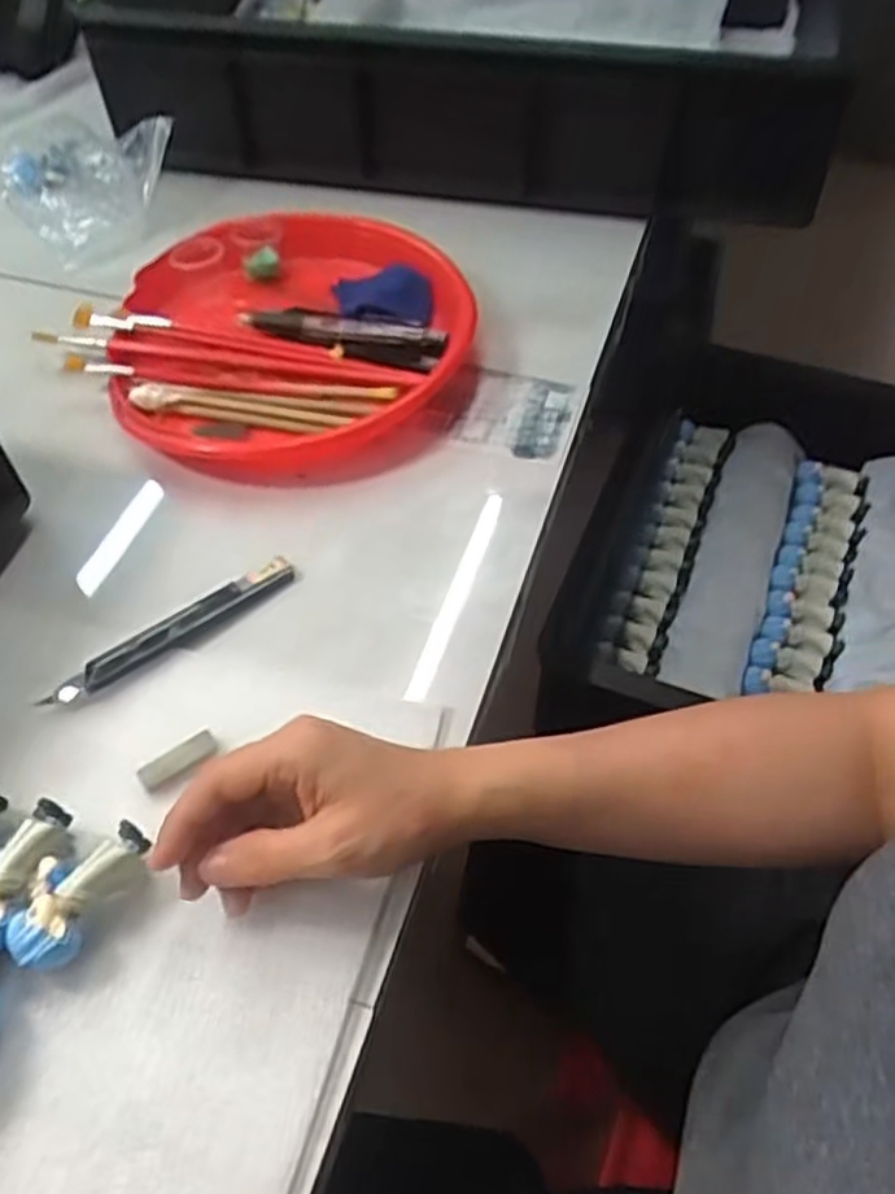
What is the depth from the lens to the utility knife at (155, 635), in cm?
45.0
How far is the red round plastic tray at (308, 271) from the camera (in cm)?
59.2
